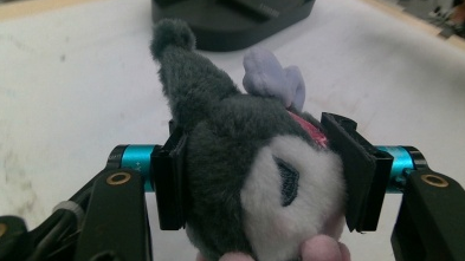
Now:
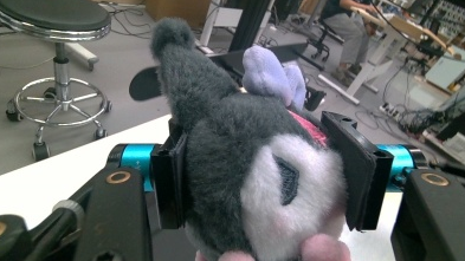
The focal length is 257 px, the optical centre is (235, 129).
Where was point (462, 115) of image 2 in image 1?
out of view
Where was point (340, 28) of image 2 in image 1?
out of view
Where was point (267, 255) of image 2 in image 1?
moved
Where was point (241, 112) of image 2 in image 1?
moved
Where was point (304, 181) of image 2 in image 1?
moved
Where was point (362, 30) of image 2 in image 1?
out of view
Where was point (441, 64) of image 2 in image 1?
out of view
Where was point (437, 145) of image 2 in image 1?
out of view
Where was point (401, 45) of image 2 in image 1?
out of view
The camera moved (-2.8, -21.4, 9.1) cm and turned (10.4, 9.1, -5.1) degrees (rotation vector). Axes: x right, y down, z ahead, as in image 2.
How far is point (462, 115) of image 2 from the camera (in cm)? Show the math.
Match in image 1: out of view, so can't triangulate
Depth ≈ 218.4 cm
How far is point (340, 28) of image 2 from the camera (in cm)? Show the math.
Match in image 1: out of view, so can't triangulate
Depth ≈ 303.2 cm
